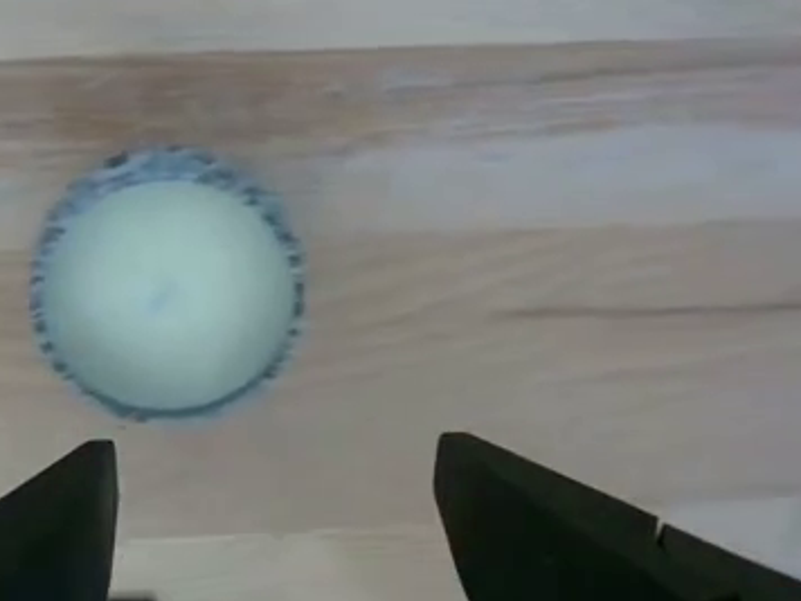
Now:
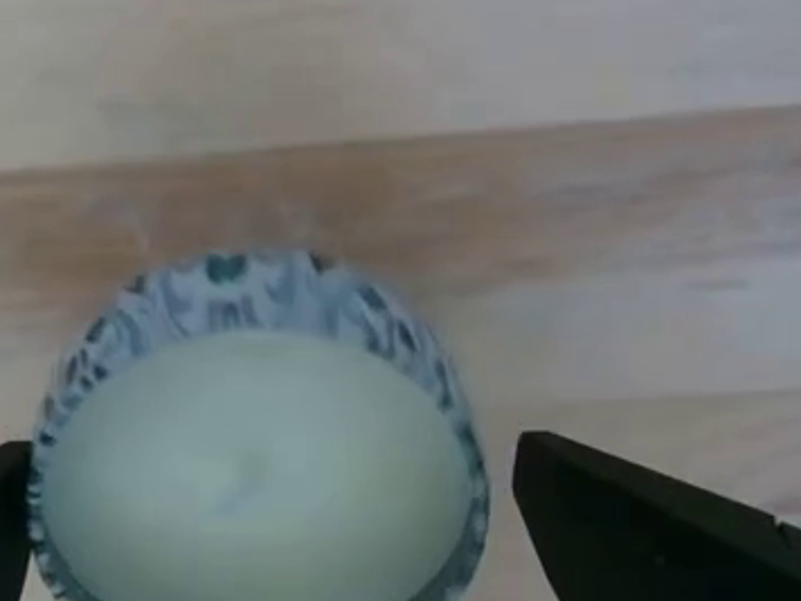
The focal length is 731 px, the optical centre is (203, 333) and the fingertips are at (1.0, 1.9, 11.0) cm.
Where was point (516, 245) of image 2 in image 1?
[369, 124]
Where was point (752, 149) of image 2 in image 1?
[512, 69]
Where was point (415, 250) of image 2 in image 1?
[306, 126]
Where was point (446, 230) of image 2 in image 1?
[327, 113]
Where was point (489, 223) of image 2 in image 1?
[354, 109]
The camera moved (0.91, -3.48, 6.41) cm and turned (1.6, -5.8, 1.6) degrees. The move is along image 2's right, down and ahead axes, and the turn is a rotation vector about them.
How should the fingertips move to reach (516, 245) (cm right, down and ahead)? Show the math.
In image 1: (369, 124)
Lens distortion: small
Without the rotation = (369, 124) rotated by (-1.6, 5.8, -1.6) degrees = (441, 135)
Disparity in y = 135 - 245 = -110 px
Pixels from centre = 135 - 333 = -198 px
Depth = (focal length * move down - pixels from centre * move ahead) / disparity = (731 * (-3.48) - (-198) * 6.41) / (-110) = (-2543.88 - (-1269.18)) / (-110) = -1274.7 / (-110) = 11.6 cm
Right of the camera = (x - centre x) * depth / focal length = (516 - 203) * 11.6 / 731 = 5.0 cm
Down from the camera = (y - centre y) * depth / focal length = (245 - 333) * 11.6 / 731 = -1.4 cm
Offset = (right, down, depth) - fingertips = (5.0, -1.4, 11.6) - (1.0, 1.9, 11.0) = (4.0, -3.3, 0.6) cm
Would the fingertips close on that exact spot? no
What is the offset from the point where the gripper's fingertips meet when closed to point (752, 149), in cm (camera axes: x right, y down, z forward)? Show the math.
In image 1: (512, 69)
Lens distortion: small
Without the rotation = (512, 69) rotated by (-1.6, 5.8, -1.6) degrees = (592, 70)
Disparity in x = 592 - 752 = -160 px
Pixels from centre = 592 - 203 = 389 px
Depth = (focal length * move right - pixels from centre * move ahead) / disparity = (731 * 0.91 - 389 * 6.41) / (-160) = (665.21 - 2493.49) / (-160) = -1828.28 / (-160) = 11.4 cm
Right of the camera = (x - centre x) * depth / focal length = (752 - 203) * 11.4 / 731 = 8.6 cm
Down from the camera = (y - centre y) * depth / focal length = (149 - 333) * 11.4 / 731 = -2.9 cm
Offset = (right, down, depth) - fingertips = (8.6, -2.9, 11.4) - (1.0, 1.9, 11.0) = (7.6, -4.8, 0.4) cm
Would the fingertips close on that exact spot? no
